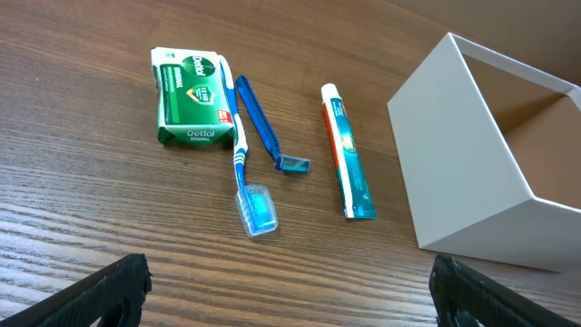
<question>How should the blue razor at pixel <289, 163> be displaced, using the camera's left/right, up/down and forward/back directions, so that it sits where the green soap box at pixel <194, 117> is?</question>
<answer>7 cm to the left, 3 cm up, 3 cm back</answer>
<question>For the toothpaste tube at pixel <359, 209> to end up at the green soap box at pixel <194, 117>, does it shift right or left?</question>
<answer>left</answer>
<question>Vertical direction only, in the image: which way is the toothpaste tube from the green soap box at pixel <194, 117>, up or down?</question>
<answer>down</answer>
<question>Would a 23 cm forward shift leave the gripper's fingertips short of the toothpaste tube?</question>
<answer>no</answer>
